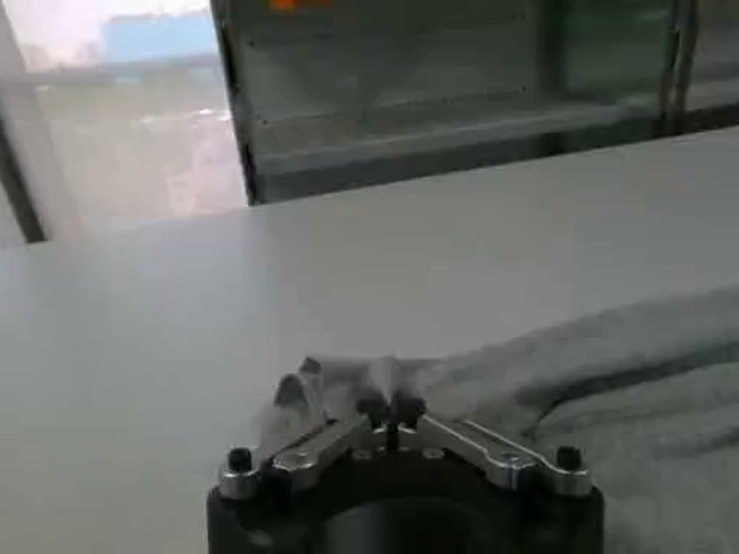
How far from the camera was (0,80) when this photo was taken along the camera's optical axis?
1.391 m

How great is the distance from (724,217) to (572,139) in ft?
3.946

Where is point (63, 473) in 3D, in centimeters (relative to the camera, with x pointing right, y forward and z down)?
(-13.5, 21.2, 8.6)

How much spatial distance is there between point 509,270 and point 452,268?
4.0 centimetres

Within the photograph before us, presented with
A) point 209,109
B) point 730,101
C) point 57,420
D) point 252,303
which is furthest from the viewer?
point 209,109

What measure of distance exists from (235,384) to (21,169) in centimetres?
162.7

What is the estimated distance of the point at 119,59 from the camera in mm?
1439

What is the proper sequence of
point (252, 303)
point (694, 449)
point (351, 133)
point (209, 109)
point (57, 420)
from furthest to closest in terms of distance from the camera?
1. point (209, 109)
2. point (351, 133)
3. point (252, 303)
4. point (57, 420)
5. point (694, 449)

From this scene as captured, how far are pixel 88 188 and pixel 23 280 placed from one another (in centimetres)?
132.3

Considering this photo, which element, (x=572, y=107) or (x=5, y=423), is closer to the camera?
(x=5, y=423)

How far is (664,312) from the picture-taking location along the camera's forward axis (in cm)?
28.7

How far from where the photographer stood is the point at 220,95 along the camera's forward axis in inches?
60.39

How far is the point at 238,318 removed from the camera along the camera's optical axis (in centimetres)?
32.2

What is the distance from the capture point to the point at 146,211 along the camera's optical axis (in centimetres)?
162.4

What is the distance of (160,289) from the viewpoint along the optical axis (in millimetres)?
372

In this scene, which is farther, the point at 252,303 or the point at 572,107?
the point at 572,107

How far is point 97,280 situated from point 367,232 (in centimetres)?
22.9

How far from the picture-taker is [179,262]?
16.32 inches

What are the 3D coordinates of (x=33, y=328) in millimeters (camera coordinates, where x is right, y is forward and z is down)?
(-231, 334, 36)

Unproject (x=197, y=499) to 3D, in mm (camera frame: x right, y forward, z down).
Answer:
(-69, 195, 89)

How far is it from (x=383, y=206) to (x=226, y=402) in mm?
298

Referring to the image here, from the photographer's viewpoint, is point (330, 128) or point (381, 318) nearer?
point (381, 318)

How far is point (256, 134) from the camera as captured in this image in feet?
4.181
